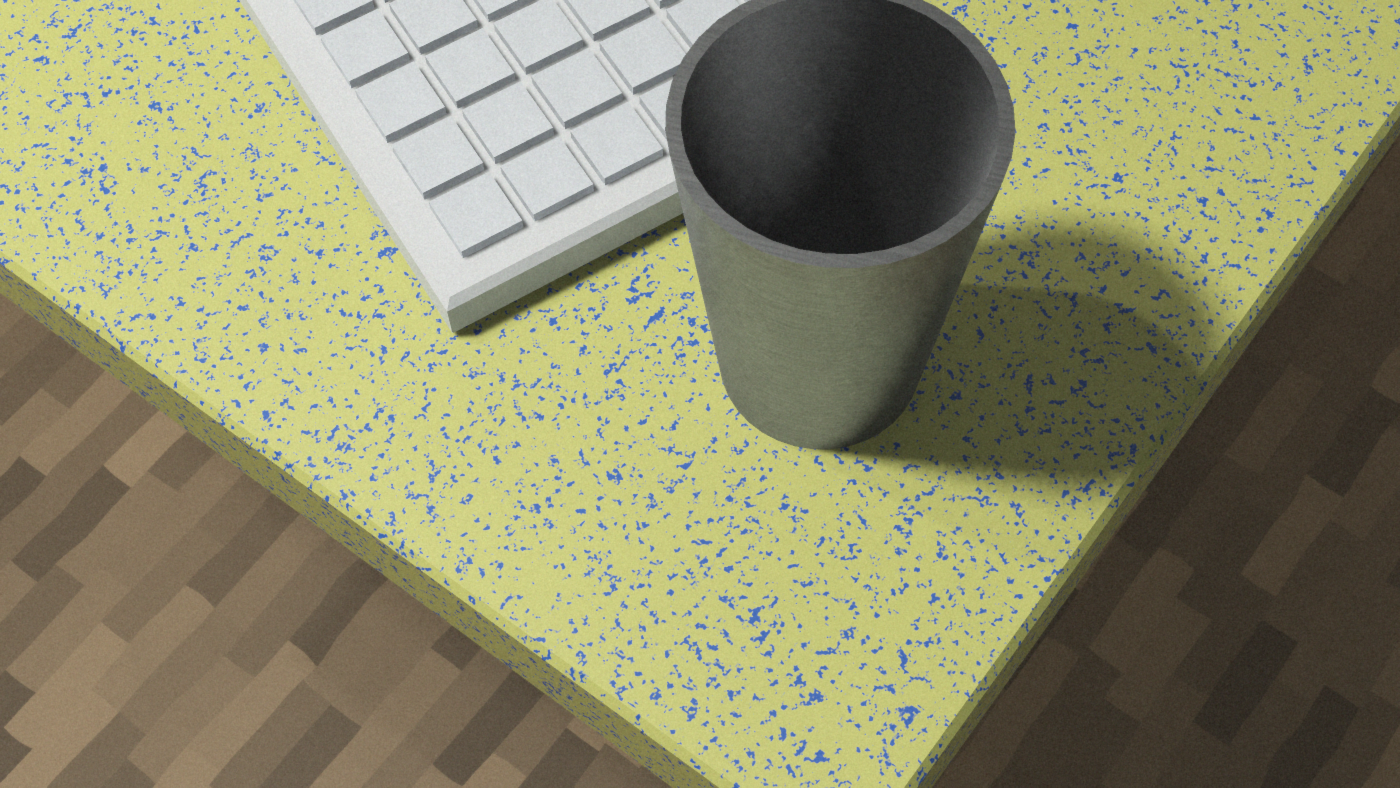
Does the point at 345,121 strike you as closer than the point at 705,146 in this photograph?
No

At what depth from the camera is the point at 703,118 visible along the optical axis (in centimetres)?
39.8

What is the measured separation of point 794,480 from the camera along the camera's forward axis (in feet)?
1.470

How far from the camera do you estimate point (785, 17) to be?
0.396 metres

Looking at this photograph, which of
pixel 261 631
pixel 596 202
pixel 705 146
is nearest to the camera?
pixel 705 146

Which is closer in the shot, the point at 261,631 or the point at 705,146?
the point at 705,146

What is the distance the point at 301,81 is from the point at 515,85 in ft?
0.175

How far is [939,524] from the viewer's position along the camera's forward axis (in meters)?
0.443

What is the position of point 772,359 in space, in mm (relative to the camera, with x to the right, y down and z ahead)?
(15, -7, 410)

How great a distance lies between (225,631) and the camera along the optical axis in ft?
3.793

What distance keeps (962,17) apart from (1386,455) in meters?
0.784

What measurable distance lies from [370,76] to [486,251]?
5.8 centimetres

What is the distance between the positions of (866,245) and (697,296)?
0.142 feet

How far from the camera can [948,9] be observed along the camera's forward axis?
0.510m

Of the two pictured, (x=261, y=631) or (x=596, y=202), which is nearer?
(x=596, y=202)

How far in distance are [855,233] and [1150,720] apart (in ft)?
2.426

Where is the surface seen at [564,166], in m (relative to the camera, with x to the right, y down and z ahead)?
(-0.032, -0.053, 0.468)

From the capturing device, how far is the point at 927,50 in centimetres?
39.7

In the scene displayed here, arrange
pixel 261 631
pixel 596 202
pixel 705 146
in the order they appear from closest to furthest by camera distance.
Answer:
pixel 705 146, pixel 596 202, pixel 261 631

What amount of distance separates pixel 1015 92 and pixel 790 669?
163 millimetres

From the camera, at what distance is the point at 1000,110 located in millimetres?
379

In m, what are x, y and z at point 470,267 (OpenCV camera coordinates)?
(-0.053, -0.029, 0.459)

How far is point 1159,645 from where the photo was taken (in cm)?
114.5
